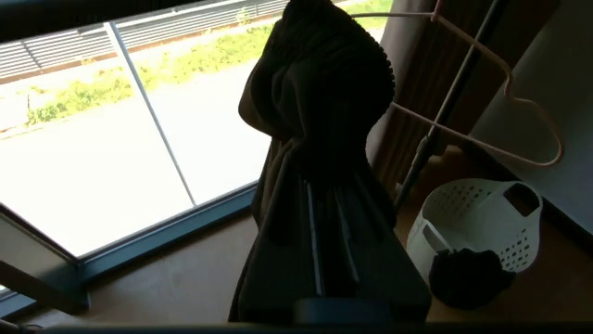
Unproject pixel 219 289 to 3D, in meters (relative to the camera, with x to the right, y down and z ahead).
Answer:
(-0.297, 0.484, 1.185)

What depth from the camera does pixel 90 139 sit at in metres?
0.877

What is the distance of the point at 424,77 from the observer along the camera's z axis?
3.389 ft

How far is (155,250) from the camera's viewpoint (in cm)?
124.5

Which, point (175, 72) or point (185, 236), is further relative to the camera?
point (185, 236)

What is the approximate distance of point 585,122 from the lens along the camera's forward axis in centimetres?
116.0

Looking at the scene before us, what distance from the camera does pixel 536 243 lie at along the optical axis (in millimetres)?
1001

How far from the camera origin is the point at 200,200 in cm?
133.3

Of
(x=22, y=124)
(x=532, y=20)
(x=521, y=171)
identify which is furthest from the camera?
(x=521, y=171)

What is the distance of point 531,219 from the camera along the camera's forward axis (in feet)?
3.475

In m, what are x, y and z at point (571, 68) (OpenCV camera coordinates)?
(1.065, -0.381, 1.148)

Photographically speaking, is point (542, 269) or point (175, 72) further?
point (542, 269)

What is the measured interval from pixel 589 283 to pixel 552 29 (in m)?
1.024

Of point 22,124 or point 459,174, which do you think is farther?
point 459,174

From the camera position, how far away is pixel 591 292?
118.5cm

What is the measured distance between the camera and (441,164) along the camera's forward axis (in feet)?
5.338

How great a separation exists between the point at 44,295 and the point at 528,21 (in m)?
1.819

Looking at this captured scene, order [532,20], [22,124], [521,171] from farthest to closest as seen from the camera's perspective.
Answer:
[521,171] → [532,20] → [22,124]

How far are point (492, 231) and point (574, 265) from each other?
1.407 ft

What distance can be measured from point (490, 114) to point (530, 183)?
37.9 centimetres

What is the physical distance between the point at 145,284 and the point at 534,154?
178.2cm

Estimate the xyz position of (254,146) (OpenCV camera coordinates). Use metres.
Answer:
(-0.165, -0.087, 1.245)

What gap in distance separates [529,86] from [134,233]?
1804 millimetres
